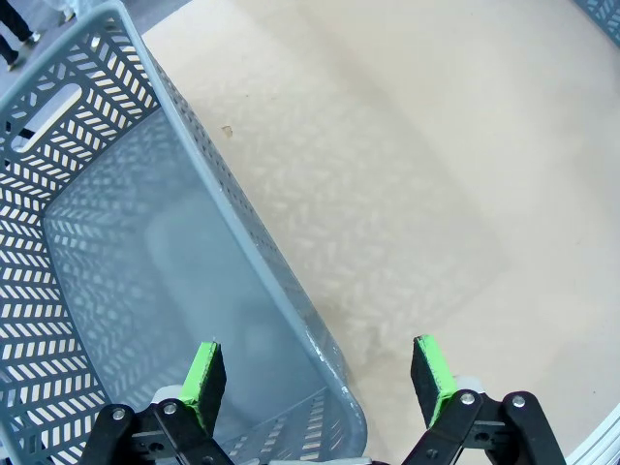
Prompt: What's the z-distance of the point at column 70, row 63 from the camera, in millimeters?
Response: 194 mm

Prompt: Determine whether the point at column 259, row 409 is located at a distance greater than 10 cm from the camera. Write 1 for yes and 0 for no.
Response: 1

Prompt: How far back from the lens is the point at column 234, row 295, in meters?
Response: 0.254 m

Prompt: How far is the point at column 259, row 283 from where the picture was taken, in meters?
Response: 0.253 m

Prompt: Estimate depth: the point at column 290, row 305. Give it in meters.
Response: 0.126 m

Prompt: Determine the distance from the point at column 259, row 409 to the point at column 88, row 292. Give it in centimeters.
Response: 18.5 cm

